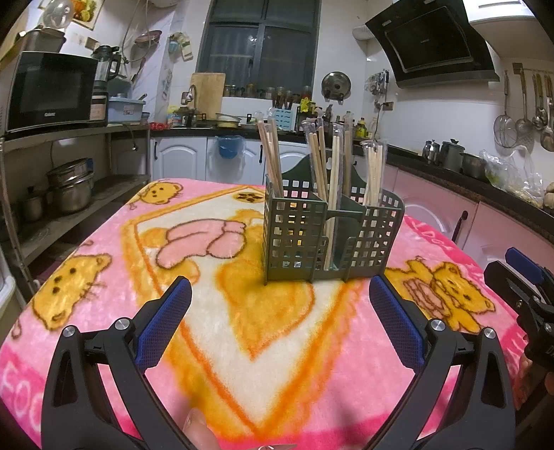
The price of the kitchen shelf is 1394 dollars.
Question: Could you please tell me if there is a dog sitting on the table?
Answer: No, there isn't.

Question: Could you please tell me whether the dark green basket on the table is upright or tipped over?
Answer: The dark green basket is standing upright.

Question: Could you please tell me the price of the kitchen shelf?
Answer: 1394 dollars

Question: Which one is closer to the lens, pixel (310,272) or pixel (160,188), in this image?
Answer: Pixel (310,272).

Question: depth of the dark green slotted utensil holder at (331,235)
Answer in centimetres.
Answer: 27 cm.

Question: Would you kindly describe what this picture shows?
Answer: The picture shows a kitchen with a table covered in a pink, orange and white cloth with bear designs, on which a dark green slotted basket holds several long utensils, with black and blue gripper parts at the edges.

